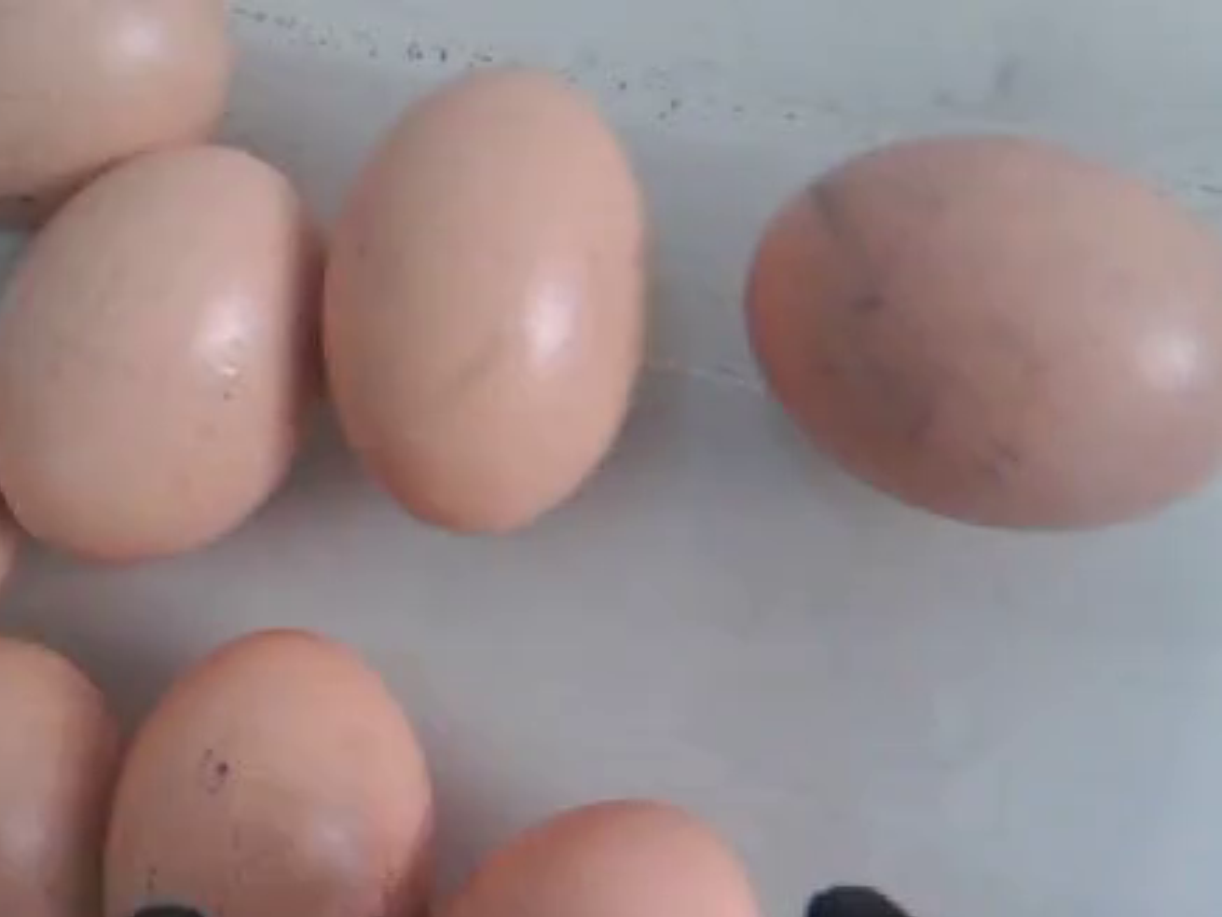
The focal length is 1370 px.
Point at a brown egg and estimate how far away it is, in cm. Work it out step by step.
Location: (999, 328)
Edge pixels: (1008, 138), (1008, 526)
Apparent span = 526 - 138 = 388 px
Real span ~ 4.3 cm
Distance = focal length * real span / apparent span = 1370 * 4.3 / 388 = 15.2 cm
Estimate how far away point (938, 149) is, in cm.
15.7
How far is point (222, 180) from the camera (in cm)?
17.9
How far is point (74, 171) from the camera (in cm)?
18.8
